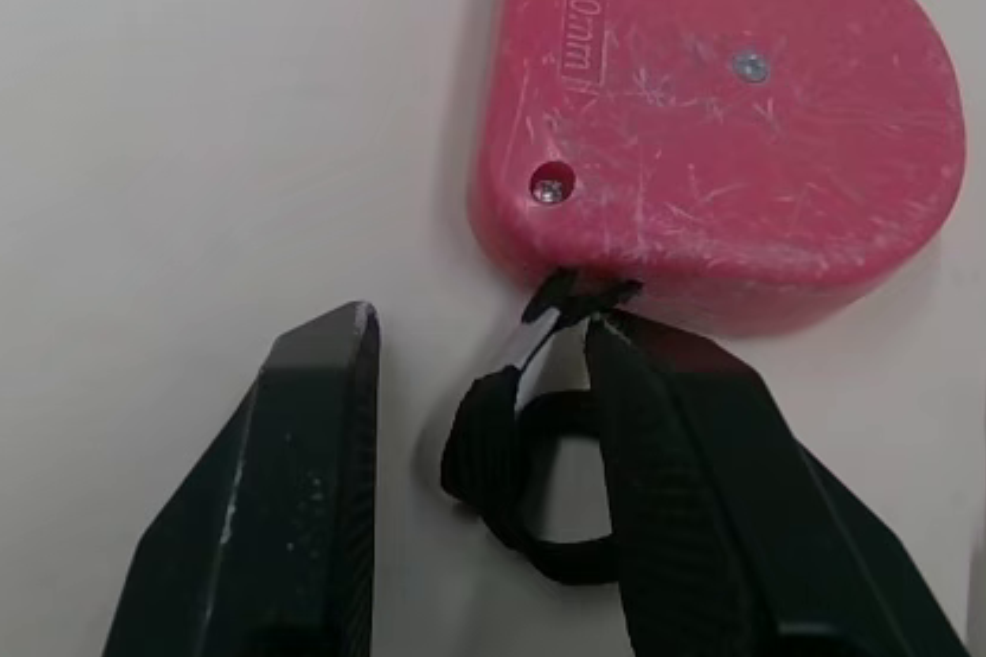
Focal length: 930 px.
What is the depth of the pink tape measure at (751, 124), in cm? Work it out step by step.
Physical size: about 5.8 cm
Opposite edges: (492, 64), (963, 173)
Size in pixels = sqrt((963 - 492)^2 + (173 - 64)^2) = 483 px
Depth = focal length * physical size / size in pixels = 930 * 5.8 / 483 = 11.2 cm
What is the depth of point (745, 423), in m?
0.071
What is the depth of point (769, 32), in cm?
11.4
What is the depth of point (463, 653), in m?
0.093
